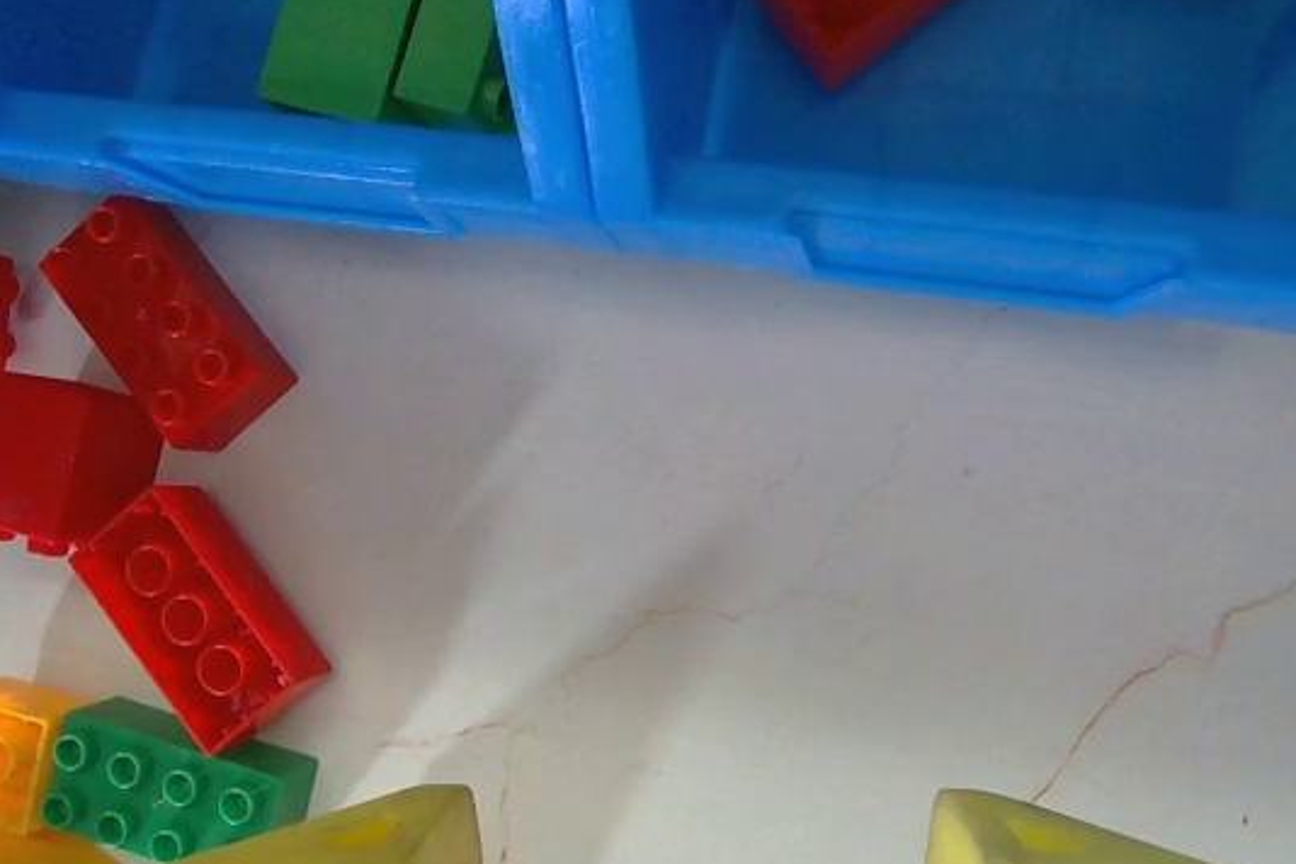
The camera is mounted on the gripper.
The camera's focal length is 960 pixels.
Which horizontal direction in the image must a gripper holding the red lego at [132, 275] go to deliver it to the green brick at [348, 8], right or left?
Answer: Right
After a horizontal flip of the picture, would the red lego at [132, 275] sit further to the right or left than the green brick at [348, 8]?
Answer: Right
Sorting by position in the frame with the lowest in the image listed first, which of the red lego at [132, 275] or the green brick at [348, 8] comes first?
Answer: The red lego
